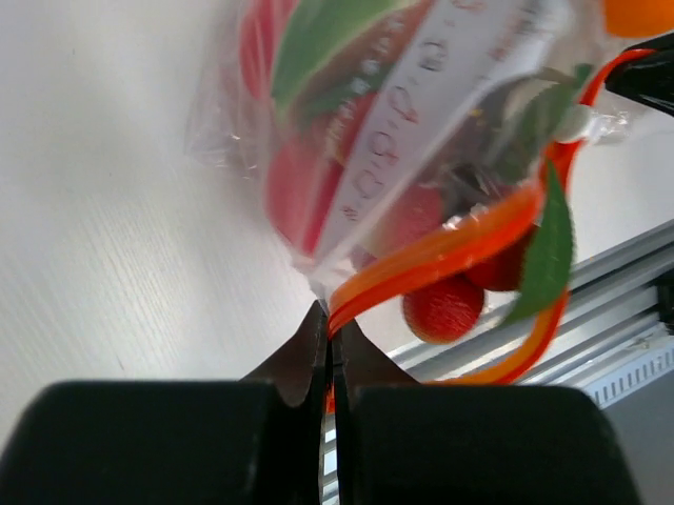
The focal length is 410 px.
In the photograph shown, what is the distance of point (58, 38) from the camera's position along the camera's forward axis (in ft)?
0.779

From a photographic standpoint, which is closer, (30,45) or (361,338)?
(361,338)

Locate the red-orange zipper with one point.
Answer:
[441,253]

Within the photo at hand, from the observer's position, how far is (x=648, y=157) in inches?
15.34

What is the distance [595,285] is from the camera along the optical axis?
0.405m

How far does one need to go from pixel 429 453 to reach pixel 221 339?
0.289 metres

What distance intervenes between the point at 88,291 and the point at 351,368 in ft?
0.810

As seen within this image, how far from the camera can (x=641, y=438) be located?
47.0 centimetres

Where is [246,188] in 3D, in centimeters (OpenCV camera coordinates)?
(-6.4, -4.7, 28.5)

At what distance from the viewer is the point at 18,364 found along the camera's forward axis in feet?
0.864

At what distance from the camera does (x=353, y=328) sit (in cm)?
11.3

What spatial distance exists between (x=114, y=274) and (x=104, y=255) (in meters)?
0.014

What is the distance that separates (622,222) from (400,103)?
0.379 meters

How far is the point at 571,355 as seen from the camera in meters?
0.410

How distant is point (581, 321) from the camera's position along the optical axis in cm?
40.5

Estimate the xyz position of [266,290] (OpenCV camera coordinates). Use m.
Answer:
(-0.053, 0.025, 0.303)

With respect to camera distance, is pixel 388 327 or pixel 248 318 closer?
pixel 248 318

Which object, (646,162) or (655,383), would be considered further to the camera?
(655,383)
